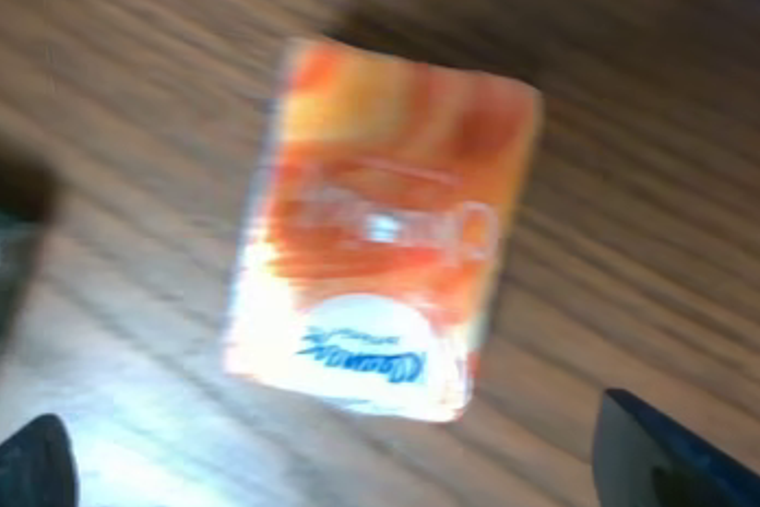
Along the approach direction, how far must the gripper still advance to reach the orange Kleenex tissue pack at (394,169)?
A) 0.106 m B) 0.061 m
B)
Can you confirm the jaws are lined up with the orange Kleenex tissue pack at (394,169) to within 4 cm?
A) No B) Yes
B)
